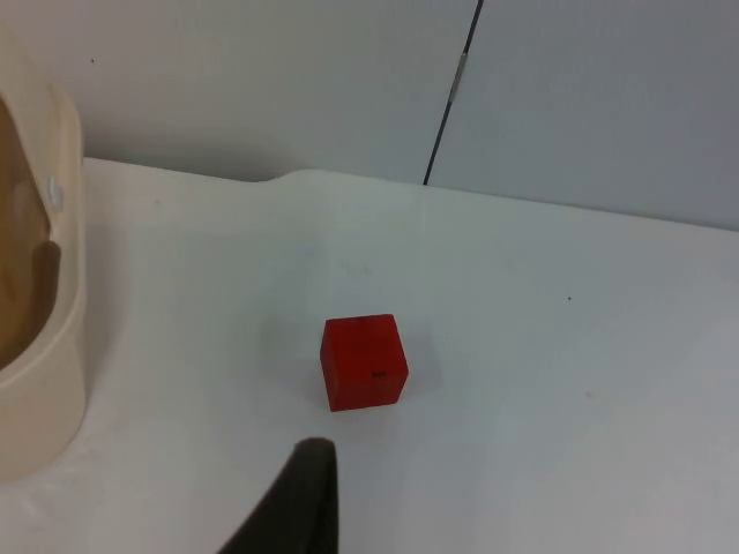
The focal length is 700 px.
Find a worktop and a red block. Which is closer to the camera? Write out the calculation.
Worktop: at (554, 394), depth ≈ 54.4 cm
Red block: at (364, 361), depth ≈ 47.7 cm
Depths: 47.7 < 54.4
Closer: red block
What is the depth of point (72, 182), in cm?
41.7
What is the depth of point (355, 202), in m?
0.64
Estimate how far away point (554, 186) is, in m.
0.66
